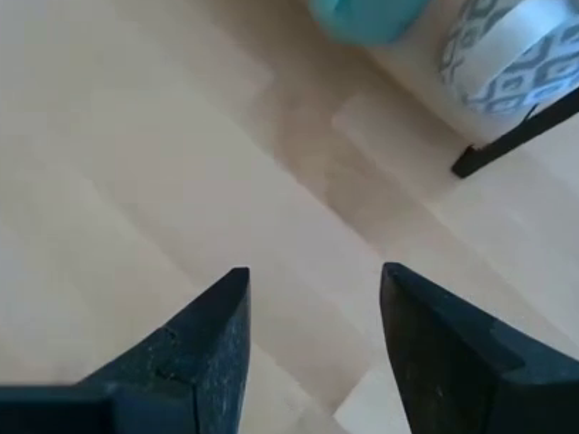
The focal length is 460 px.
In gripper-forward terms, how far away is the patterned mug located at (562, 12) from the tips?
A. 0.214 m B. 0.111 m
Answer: B. 0.111 m
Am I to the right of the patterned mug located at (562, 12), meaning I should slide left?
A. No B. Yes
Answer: A. No
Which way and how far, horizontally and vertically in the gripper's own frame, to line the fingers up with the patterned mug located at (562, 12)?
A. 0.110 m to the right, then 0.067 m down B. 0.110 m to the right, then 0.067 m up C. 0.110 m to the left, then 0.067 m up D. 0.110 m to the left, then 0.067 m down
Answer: B. 0.110 m to the right, then 0.067 m up
